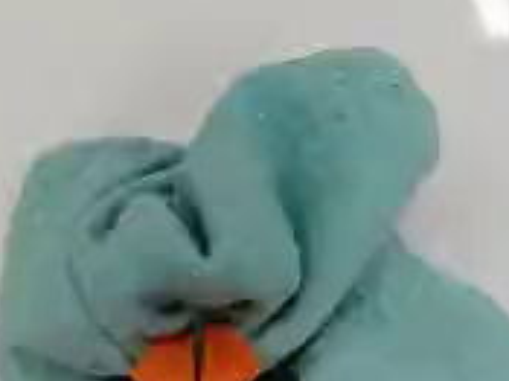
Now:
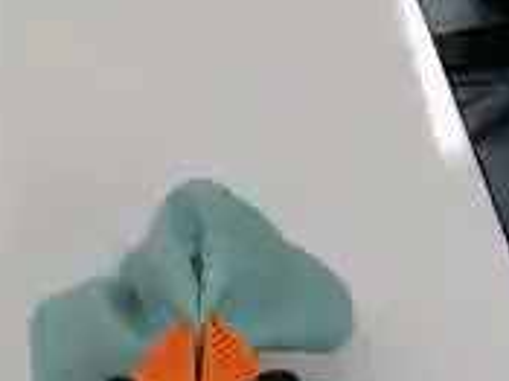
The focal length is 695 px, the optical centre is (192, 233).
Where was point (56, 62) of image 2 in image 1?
out of view
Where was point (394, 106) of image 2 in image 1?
out of view
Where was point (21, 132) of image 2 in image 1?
out of view
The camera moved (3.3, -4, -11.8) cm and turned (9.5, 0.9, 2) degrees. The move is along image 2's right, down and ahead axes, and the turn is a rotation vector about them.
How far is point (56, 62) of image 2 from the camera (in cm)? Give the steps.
Same point in image 1: out of view, so can't triangulate
Depth by eye ≈ 42.7 cm
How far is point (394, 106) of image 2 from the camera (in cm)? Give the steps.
Same point in image 1: out of view, so can't triangulate
Depth by eye ≈ 41.7 cm
